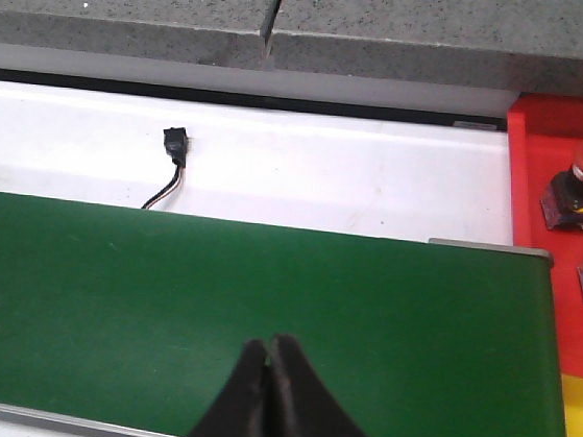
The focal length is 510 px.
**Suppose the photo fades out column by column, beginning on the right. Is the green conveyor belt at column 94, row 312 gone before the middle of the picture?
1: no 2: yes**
1

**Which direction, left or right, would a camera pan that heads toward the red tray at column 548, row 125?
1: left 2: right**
2

